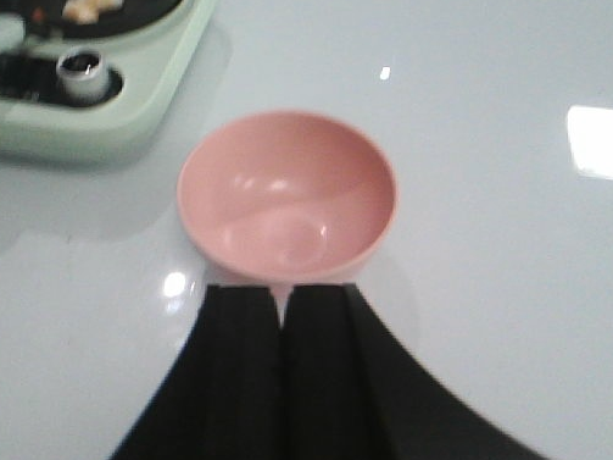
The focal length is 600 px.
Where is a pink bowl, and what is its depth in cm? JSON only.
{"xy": [287, 193], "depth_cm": 41.7}
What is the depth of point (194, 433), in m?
0.073
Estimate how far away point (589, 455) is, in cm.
31.3
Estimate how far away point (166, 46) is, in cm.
45.7
